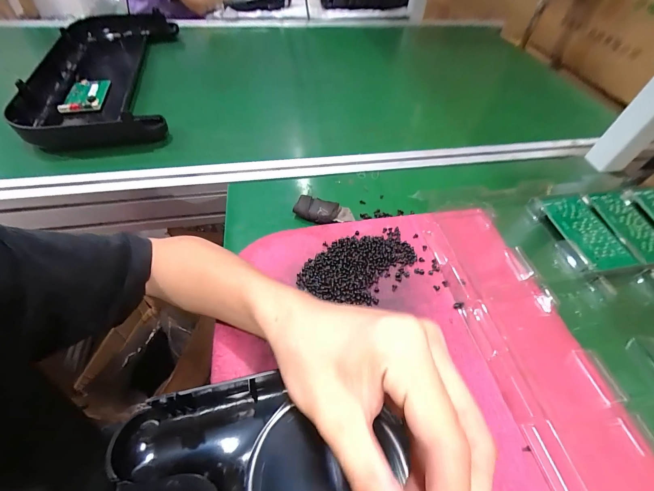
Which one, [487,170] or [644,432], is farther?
[487,170]

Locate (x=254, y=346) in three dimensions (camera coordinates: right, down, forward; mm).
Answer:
(-64, 89, 264)

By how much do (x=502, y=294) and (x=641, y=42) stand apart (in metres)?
0.952

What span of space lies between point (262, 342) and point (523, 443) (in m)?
0.222

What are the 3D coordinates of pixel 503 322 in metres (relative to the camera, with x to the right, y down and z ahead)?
(0.172, 0.075, 0.291)

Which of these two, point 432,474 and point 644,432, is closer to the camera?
point 432,474

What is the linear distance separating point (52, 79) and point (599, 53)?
133.5 centimetres

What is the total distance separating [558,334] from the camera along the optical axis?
0.946 feet

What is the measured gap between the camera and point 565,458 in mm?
221

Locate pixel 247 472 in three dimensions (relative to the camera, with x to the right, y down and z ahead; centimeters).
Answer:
(-5.5, 15.8, 20.8)

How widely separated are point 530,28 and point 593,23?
9.19 inches

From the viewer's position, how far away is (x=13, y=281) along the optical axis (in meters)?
0.217

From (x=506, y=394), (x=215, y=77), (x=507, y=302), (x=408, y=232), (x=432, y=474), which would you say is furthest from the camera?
(x=215, y=77)

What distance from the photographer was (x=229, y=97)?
102.4 cm

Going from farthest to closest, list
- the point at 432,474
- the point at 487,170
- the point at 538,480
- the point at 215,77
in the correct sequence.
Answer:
the point at 215,77, the point at 487,170, the point at 538,480, the point at 432,474

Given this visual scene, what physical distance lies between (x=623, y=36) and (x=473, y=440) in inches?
45.72

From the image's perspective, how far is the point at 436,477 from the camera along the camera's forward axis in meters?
0.106

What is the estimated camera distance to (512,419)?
0.785 ft

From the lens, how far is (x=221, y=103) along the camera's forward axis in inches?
41.16

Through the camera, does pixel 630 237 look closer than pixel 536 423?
No

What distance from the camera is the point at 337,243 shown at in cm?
33.6

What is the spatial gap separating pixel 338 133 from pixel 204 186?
884 mm

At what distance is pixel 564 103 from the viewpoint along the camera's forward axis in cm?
106.7
